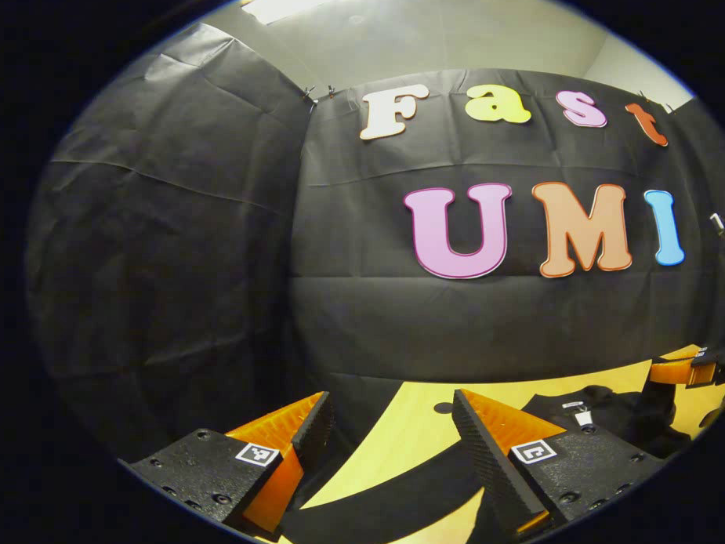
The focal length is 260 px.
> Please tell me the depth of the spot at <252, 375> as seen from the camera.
Around 67.9 cm
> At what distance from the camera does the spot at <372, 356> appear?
Around 88.5 cm
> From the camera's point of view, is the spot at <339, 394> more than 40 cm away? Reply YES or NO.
YES
